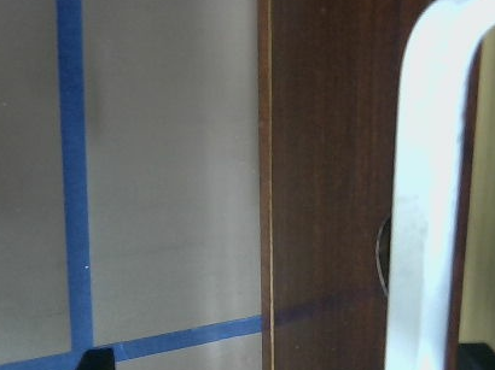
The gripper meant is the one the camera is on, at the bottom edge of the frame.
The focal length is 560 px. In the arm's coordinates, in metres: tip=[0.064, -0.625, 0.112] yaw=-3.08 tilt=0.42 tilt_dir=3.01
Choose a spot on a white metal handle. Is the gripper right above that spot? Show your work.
White metal handle: pixel (429, 229)
Spot straight below the gripper: (165, 235)
Error right in the image ≈ 0.014 m
Error up in the image ≈ 0.048 m
Image right, in the arm's axes = (cos(yaw), sin(yaw)) = (cos(-3.08), sin(-3.08)) = (-0.998, -0.062)
Image up, in the arm's axes = (-sin(yaw), cos(yaw)) = (0.062, -0.998)
Move = error right × image right + error up × image up = 0.014 × (-0.998, -0.062) + 0.048 × (0.062, -0.998) = (-0.011, -0.049) m
Target = tip + move = (0.064, -0.625) + (-0.011, -0.049) = (0.053, -0.674) m
Distance to move = √((-0.011)² + (-0.049)²) = 0.050 m
Lined up (within 0.02 m)? 0.050 ≥ 0.02, so no
